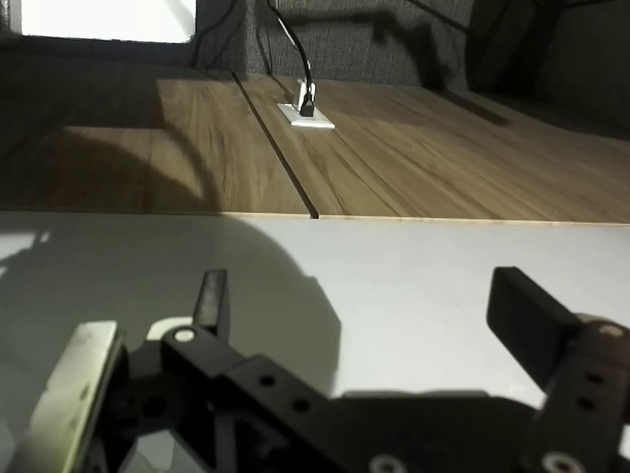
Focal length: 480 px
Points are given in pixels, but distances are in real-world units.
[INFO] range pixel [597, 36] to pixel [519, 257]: 102cm
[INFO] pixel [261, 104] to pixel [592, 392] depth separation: 87cm
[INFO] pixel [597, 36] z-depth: 126cm
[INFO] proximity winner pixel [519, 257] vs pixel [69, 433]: Pixel [69, 433]
